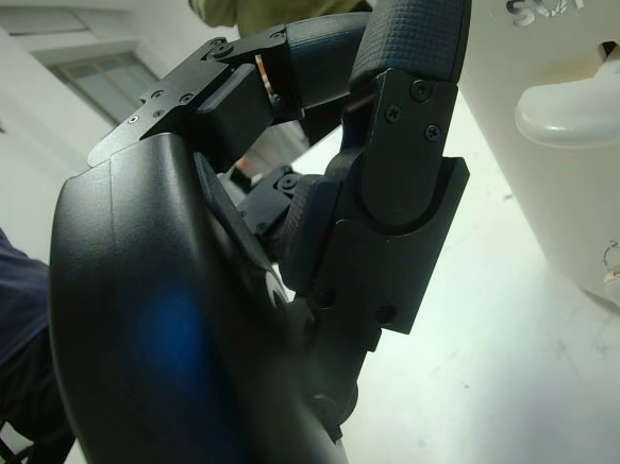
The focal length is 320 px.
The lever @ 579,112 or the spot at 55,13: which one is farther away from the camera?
spot at 55,13

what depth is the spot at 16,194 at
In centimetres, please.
157.4

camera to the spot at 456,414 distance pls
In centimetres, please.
16.4

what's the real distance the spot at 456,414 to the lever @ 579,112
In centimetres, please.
15.1

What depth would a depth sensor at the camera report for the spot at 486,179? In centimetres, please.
26.0

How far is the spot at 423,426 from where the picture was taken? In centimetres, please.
17.0

